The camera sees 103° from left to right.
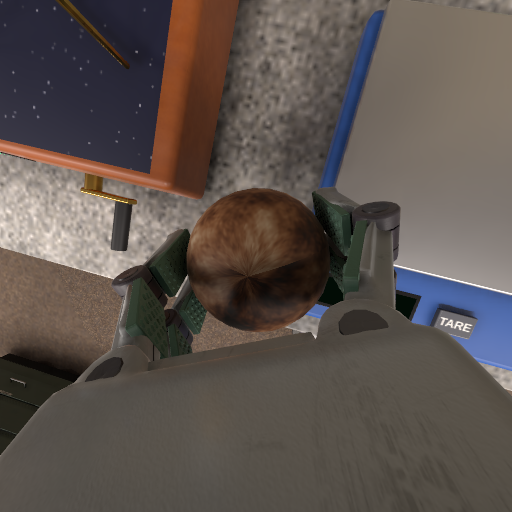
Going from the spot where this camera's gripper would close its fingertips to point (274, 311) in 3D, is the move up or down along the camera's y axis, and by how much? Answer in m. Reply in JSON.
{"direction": "down", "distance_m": 0.027}

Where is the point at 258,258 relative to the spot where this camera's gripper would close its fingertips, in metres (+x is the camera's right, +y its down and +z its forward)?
(0.000, 0.003, -0.047)

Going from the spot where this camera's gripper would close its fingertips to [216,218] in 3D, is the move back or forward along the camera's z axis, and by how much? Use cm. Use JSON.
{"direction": "back", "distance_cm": 3.6}

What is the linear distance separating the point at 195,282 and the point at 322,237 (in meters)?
0.066

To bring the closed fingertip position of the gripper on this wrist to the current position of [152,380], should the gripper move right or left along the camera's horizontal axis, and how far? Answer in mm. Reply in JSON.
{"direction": "left", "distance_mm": 21}

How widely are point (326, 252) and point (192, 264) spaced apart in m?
0.066

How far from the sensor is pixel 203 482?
2.4 centimetres

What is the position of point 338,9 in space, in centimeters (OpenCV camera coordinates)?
(8.7, -26.1, 21.3)

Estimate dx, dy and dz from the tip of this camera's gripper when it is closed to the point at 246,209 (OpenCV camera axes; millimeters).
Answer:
(-5, -19, -40)

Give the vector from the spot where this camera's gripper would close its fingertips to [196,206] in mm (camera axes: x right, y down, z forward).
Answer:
(-79, -63, 135)

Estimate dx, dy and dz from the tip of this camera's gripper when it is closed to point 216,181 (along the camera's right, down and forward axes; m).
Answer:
(-0.051, -0.093, 0.127)

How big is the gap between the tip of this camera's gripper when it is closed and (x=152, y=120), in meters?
0.144

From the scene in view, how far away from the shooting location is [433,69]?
169 millimetres

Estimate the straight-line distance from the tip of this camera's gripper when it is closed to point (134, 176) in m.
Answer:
0.135

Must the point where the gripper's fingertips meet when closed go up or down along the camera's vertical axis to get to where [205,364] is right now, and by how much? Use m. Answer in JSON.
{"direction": "down", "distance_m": 0.023}

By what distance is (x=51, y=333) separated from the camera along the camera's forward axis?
1396mm

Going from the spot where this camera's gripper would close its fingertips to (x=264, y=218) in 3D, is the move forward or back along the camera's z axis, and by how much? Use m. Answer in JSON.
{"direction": "back", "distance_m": 0.043}

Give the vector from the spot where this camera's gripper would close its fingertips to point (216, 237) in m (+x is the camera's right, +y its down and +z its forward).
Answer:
(-0.018, -0.006, -0.041)

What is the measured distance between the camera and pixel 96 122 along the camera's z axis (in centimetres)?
17.1

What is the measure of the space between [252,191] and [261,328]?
0.068 meters
